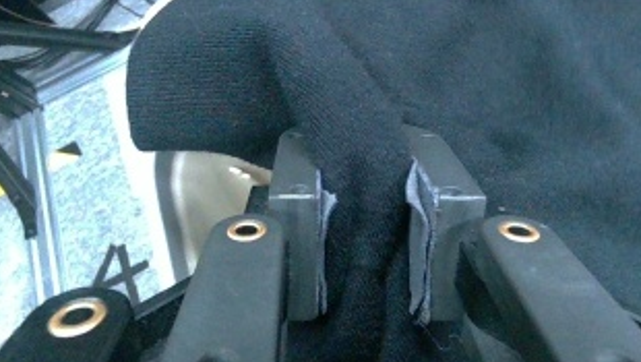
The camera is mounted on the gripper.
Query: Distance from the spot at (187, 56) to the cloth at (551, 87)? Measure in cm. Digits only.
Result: 12.6
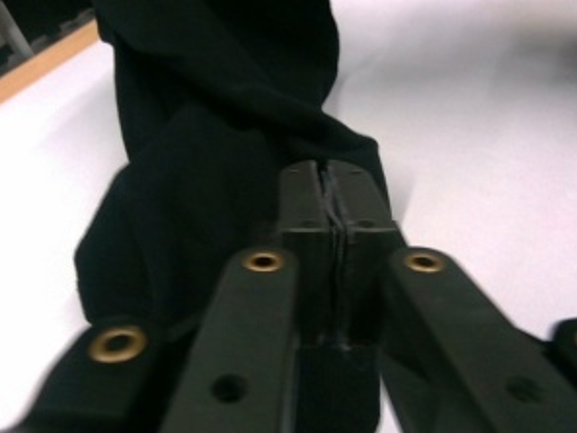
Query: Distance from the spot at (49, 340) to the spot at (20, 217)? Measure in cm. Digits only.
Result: 10.6
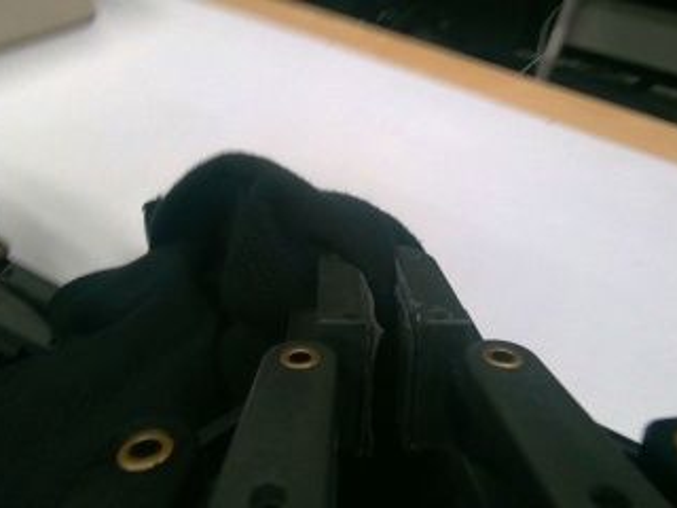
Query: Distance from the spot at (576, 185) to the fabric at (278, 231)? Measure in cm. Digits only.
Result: 24.8
